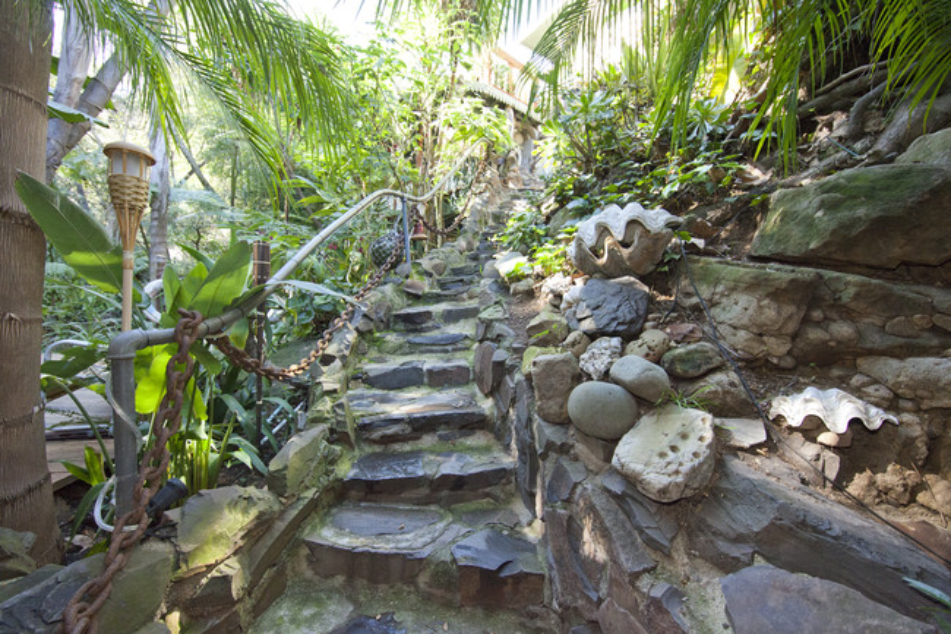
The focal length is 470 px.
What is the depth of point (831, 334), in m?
1.802
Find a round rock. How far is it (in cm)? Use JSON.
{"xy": [667, 453], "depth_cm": 163.4}
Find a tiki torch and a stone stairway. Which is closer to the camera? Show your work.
Tiki torch: at (128, 205), depth: about 139.1 cm
Stone stairway: at (429, 463), depth: about 242.4 cm
Comparison: 139.1 < 242.4
Closer: tiki torch
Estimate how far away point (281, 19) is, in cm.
174.8
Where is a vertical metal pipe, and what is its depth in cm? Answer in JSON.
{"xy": [125, 428], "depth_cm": 125.2}
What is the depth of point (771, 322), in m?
1.866
